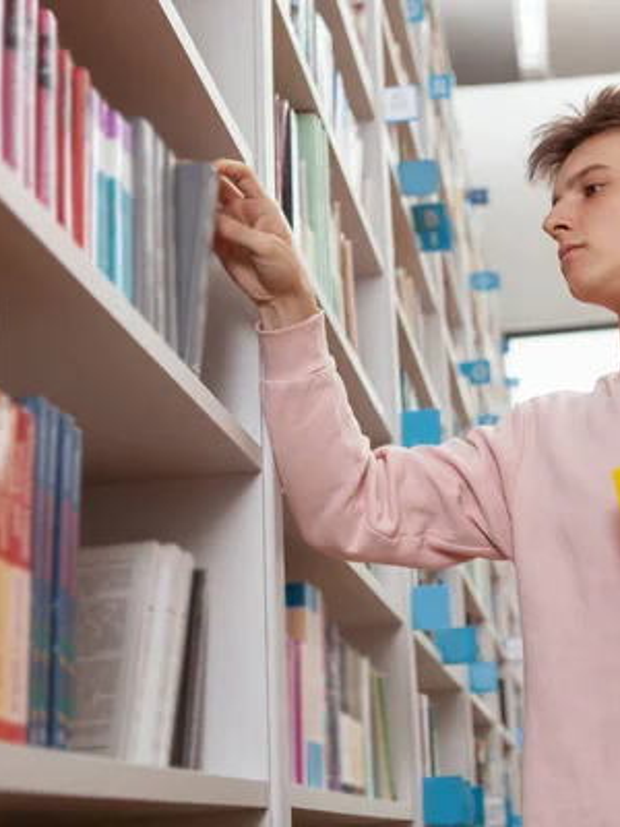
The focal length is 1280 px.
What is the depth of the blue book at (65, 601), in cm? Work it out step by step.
Endpoints: (73, 419), (58, 748)
Real size: about 23.3 cm
Apparent size = sqrt((73 - 58)^2 + (748 - 419)^2) = 329 px
Depth = focal length * real size / apparent size = 1280 * 23.3 / 329 = 90.7 cm
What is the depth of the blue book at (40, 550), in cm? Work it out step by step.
Endpoints: (40, 396), (45, 745)
Real size: about 23.7 cm
Apparent size = sqrt((45 - 40)^2 + (745 - 396)^2) = 349 px
Depth = focal length * real size / apparent size = 1280 * 23.7 / 349 = 86.9 cm
